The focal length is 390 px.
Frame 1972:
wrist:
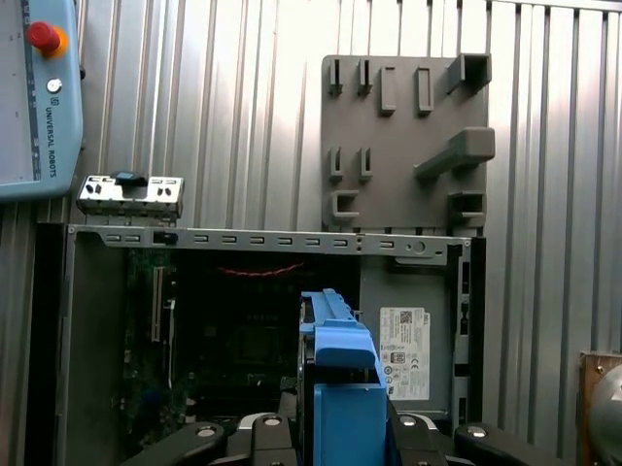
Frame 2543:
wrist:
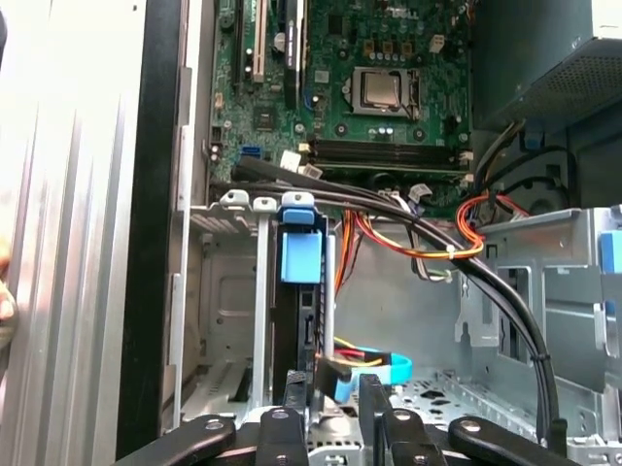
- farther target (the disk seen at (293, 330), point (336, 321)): point (336, 321)
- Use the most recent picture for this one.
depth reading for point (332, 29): 36.5 cm
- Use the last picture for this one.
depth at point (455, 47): 37.3 cm
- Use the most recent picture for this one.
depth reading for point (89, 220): 35.3 cm
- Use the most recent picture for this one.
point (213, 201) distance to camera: 32.6 cm
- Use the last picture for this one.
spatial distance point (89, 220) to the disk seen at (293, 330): 25.3 cm
